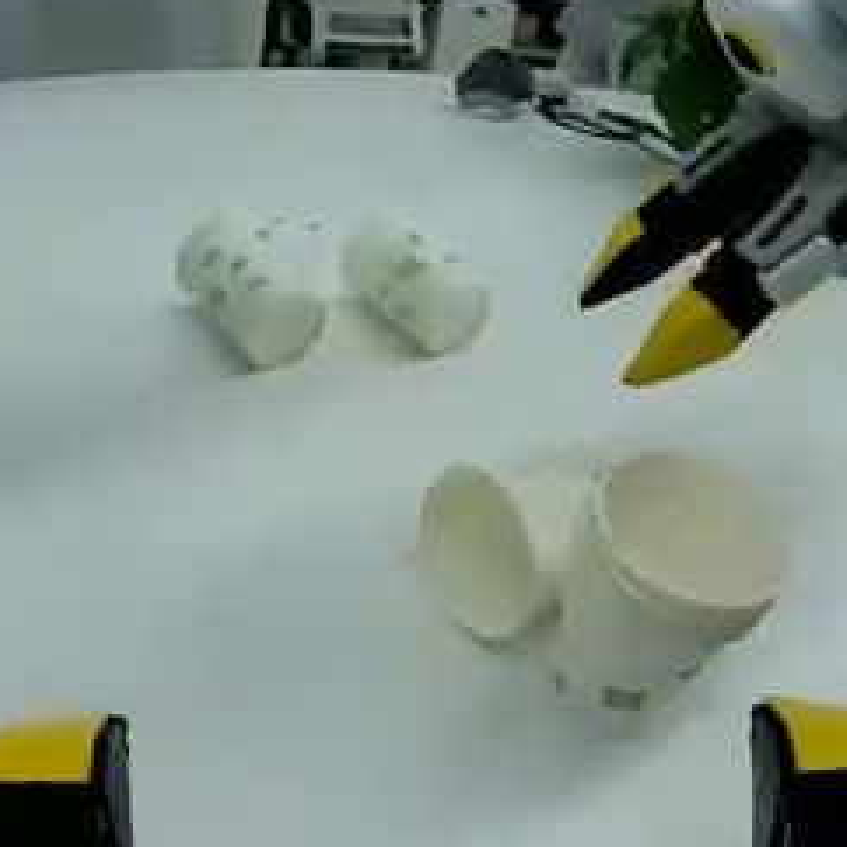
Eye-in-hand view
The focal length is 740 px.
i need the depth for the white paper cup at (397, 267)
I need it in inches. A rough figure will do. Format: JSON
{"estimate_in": 19}
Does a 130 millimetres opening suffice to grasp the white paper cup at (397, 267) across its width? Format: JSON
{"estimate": true}
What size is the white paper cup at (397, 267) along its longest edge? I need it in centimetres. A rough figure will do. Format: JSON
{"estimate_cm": 11}
